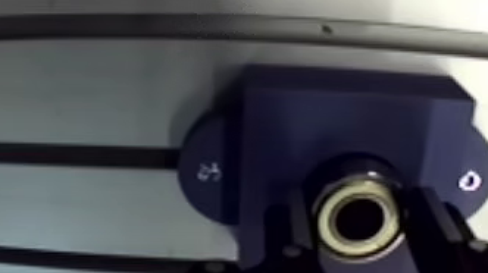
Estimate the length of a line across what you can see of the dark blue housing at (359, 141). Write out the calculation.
Actual size ≈ 10.3 cm
Opposite edges: (182, 182), (473, 115)
Apparent size = √((473 − 182)² + (182 − 115)²) = 299 px
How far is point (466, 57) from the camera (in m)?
0.193
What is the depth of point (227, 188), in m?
0.200
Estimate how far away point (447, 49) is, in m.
0.197
